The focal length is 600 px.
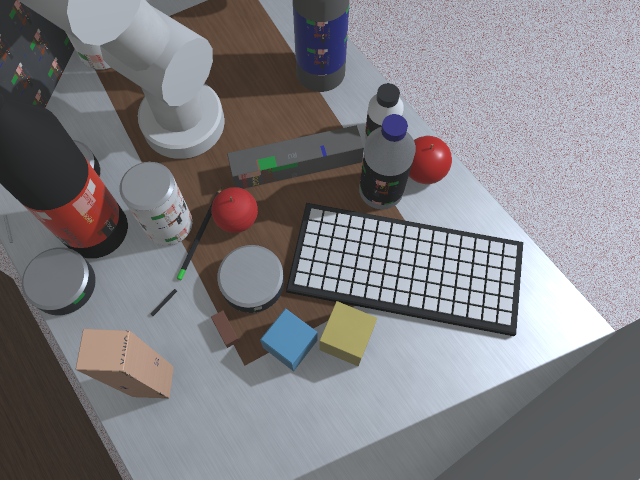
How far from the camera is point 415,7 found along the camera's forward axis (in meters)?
2.16

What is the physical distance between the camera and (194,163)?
2.871ft

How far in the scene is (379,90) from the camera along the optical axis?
2.618 feet

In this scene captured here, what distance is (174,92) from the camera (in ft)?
2.43

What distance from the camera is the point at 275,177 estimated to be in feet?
2.80

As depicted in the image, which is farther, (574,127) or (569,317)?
(574,127)

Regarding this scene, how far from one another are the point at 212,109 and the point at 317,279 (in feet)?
0.97

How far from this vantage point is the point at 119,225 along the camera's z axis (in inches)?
31.65

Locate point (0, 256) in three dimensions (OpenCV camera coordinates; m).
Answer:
(-0.954, 0.049, 1.797)

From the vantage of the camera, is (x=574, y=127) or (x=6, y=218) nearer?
(x=6, y=218)

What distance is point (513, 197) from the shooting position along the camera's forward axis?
187.4 centimetres

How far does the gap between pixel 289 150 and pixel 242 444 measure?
39.0cm

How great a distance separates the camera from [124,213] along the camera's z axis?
838 mm

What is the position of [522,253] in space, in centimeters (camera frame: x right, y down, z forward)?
(27.2, 1.8, 81.0)

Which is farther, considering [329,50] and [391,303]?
[329,50]

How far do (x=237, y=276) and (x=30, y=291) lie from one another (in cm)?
26.3

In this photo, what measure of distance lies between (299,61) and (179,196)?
28.2cm

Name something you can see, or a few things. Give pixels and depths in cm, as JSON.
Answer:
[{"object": "block", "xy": [225, 329], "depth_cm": 76.4}, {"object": "box", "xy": [124, 363], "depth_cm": 57.5}]
